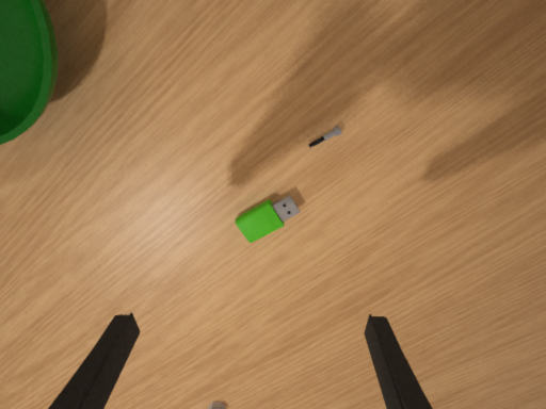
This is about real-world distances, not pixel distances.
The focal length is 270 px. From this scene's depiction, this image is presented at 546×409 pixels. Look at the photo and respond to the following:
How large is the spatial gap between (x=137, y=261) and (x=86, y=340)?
0.090 metres

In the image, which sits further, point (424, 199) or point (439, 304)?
point (439, 304)

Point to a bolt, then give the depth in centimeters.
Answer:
[326,136], 13.7 centimeters

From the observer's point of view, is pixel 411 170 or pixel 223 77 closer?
pixel 223 77

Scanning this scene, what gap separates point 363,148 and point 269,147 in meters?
0.051

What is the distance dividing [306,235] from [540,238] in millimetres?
148

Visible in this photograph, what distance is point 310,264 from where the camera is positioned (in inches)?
6.91

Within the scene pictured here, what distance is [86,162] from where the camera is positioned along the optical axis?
0.146m

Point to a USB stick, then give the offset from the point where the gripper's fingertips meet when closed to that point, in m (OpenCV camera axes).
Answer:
(267, 217), offset (0.005, -0.039, 0.048)

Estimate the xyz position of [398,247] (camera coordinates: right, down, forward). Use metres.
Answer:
(0.080, 0.028, 0.171)

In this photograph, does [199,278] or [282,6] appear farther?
[199,278]

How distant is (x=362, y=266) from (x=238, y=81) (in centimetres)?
13.5

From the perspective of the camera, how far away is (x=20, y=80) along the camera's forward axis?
12.5cm

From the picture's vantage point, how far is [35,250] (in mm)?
170

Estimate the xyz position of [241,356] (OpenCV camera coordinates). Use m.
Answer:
(-0.025, 0.121, 0.212)

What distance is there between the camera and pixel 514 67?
0.421 feet

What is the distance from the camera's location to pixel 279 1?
0.117 metres

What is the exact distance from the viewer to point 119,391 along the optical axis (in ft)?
0.754

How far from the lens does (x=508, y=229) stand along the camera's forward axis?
166 millimetres
